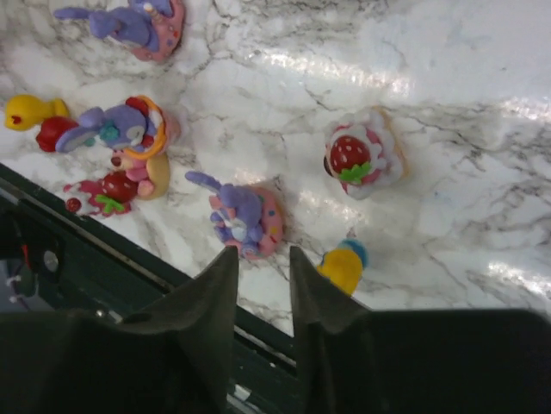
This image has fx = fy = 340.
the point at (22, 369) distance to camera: 31 millimeters
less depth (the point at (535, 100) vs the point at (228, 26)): The point at (535, 100)
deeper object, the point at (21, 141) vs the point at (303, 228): The point at (21, 141)
